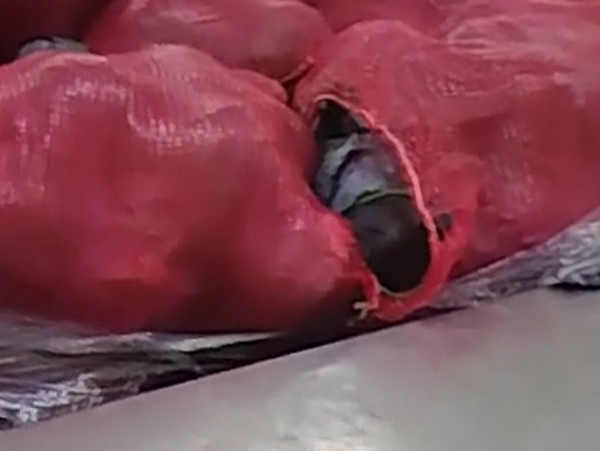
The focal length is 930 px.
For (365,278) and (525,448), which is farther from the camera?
(365,278)

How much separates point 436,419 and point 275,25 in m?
0.63

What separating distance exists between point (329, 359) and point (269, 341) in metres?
0.09

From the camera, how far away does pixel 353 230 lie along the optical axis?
925 millimetres

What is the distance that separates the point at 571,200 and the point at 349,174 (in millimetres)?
218

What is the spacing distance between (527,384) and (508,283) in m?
0.17

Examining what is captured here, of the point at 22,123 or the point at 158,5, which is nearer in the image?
the point at 22,123

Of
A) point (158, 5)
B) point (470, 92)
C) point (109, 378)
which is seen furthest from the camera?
point (158, 5)

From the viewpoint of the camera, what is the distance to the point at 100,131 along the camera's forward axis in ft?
2.76

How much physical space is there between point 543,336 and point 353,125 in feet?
0.98

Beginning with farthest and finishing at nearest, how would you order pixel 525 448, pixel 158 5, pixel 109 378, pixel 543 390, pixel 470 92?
pixel 158 5
pixel 470 92
pixel 109 378
pixel 543 390
pixel 525 448

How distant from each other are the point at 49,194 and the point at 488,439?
0.41m

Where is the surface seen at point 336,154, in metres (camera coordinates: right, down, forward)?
(0.038, -0.075, 0.974)

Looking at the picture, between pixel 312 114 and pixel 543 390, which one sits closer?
pixel 543 390

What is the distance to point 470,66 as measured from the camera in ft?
3.26

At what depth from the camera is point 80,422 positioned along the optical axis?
0.72 meters

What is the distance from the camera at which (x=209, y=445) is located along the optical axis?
0.69m

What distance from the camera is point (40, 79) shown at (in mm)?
849

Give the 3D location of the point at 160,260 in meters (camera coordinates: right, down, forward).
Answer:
(-0.126, 0.031, 0.830)

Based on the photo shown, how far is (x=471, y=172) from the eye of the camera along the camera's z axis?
2.986ft

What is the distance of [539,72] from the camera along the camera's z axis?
97.1cm

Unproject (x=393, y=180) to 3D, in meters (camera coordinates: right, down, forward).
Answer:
(0.091, -0.045, 0.918)

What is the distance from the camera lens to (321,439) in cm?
69.7
